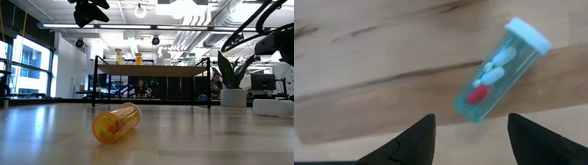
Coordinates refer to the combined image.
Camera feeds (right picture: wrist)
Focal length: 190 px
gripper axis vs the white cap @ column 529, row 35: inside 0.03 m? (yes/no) No.
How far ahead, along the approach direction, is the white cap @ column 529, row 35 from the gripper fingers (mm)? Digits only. 20
